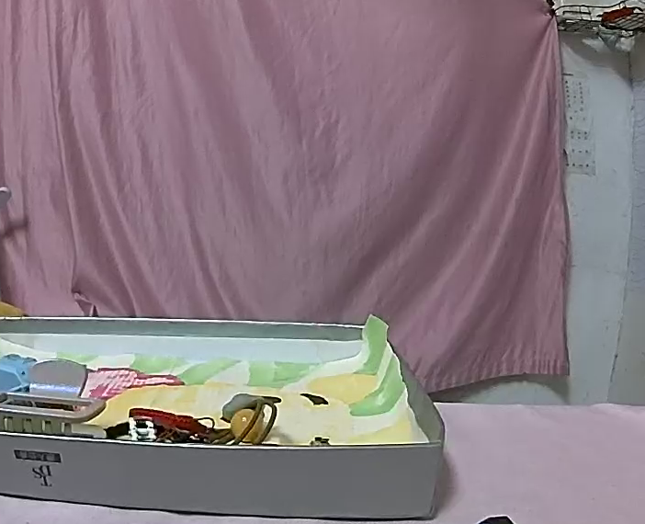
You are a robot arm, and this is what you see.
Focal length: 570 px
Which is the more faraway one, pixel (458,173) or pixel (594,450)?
Pixel (458,173)
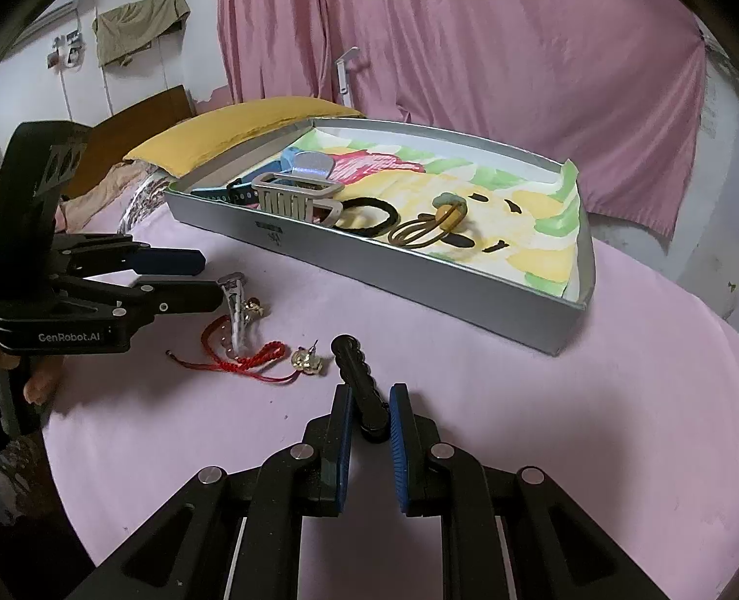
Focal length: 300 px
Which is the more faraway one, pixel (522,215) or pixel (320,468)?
Pixel (522,215)
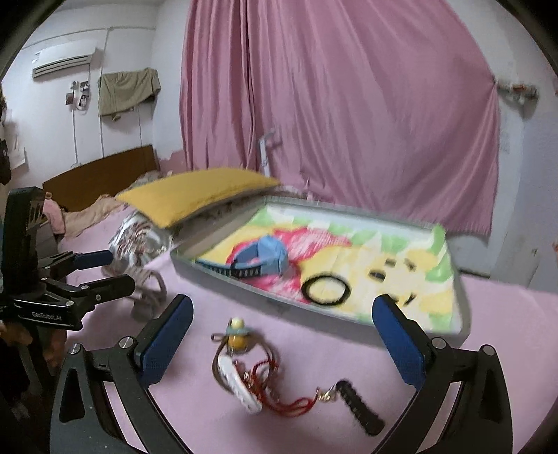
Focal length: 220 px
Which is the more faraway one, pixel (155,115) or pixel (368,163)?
Pixel (155,115)
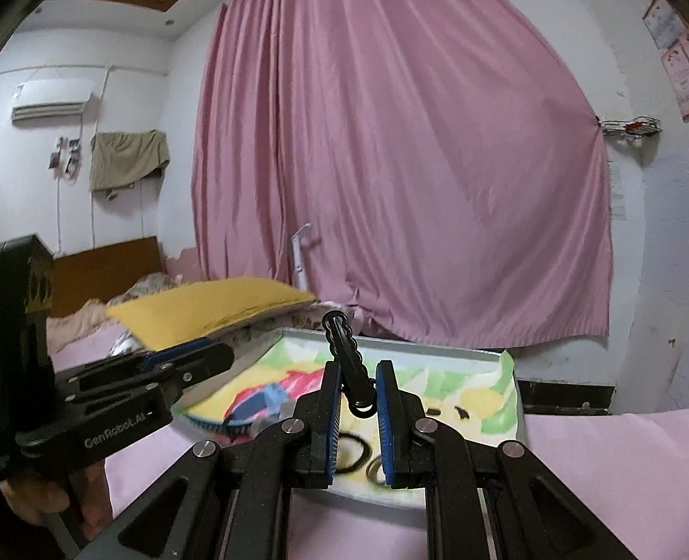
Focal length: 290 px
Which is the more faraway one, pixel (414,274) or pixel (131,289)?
Pixel (131,289)
